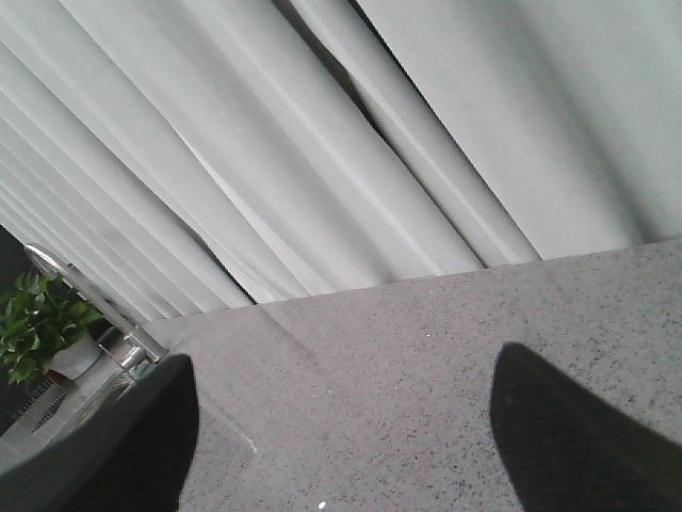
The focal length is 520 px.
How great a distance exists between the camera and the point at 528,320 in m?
0.494

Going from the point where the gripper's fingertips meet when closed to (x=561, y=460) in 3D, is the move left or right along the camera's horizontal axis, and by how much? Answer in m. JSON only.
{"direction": "right", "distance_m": 0.035}

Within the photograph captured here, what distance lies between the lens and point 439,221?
61.5 cm

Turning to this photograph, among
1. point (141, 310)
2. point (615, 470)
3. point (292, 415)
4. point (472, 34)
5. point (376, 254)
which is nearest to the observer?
point (615, 470)

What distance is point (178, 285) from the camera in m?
1.278

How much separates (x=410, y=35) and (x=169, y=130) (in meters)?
0.507

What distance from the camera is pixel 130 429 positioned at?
3.26 inches

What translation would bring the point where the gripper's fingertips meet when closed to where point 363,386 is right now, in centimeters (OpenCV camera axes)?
(2.1, 12.7, 47.1)

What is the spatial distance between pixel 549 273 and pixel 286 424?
13.84 inches

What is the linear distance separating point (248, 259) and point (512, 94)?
23.76 inches

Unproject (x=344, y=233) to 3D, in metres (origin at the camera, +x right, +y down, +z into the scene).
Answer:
(0.000, -0.017, 0.752)

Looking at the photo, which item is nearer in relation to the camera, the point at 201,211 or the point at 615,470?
the point at 615,470

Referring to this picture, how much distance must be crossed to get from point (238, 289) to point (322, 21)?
2.420 feet

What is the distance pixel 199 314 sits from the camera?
1336 mm

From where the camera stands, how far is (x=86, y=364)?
5.536 ft

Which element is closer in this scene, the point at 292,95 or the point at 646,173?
the point at 646,173

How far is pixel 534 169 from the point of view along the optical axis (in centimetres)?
47.7

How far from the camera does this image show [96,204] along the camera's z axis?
1158mm

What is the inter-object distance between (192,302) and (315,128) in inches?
33.29

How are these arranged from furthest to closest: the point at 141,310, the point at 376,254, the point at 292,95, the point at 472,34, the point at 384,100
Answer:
the point at 141,310
the point at 376,254
the point at 292,95
the point at 384,100
the point at 472,34

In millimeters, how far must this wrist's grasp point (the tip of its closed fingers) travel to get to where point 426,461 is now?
361

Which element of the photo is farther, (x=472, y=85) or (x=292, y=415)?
(x=292, y=415)

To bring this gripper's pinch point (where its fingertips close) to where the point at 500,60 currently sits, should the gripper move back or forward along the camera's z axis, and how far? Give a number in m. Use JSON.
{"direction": "forward", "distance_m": 0.315}

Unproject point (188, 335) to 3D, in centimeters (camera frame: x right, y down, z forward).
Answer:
(-37.5, 21.6, 125.2)

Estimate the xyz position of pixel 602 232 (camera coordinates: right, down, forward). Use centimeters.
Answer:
(24.1, -1.2, 49.0)

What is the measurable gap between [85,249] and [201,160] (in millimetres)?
881

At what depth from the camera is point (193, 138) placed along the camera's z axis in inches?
29.26
